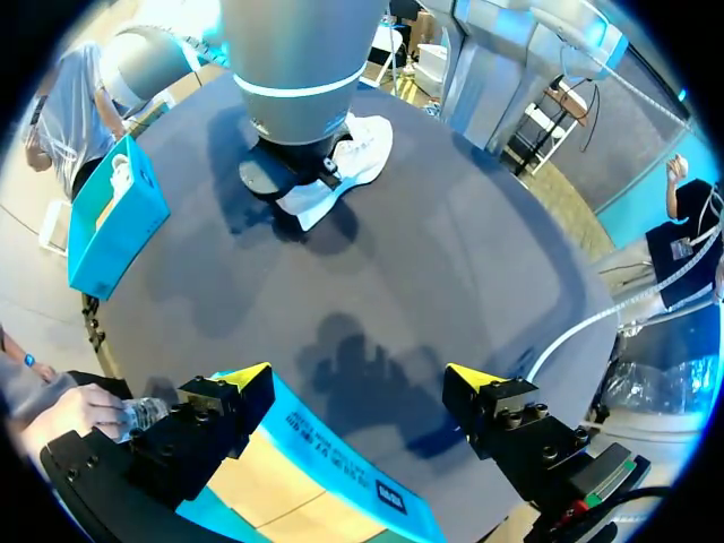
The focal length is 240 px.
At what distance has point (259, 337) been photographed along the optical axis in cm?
34.2

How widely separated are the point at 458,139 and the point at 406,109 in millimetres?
159

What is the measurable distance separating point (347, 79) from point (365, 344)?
323 mm

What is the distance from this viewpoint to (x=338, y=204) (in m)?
0.411

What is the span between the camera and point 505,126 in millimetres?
629

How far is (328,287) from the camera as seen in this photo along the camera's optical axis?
0.368 meters

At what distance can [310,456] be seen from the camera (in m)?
0.197

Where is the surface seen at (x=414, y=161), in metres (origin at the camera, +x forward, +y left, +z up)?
(0.446, -0.113, 0.240)

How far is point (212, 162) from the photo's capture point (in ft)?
1.468

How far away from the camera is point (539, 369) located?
1.085ft

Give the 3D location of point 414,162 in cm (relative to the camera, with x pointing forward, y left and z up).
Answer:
(44.4, -11.3, 23.6)

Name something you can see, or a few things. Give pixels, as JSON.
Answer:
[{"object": "small bottle", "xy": [141, 417]}, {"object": "sneaker", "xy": [345, 170]}]

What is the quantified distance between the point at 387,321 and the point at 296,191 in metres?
0.239

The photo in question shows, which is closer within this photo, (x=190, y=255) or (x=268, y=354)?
(x=268, y=354)

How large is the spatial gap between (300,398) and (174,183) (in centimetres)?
57.3

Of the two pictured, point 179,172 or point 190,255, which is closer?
point 190,255

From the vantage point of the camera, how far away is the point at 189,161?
0.453 metres

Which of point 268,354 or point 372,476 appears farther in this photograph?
point 268,354
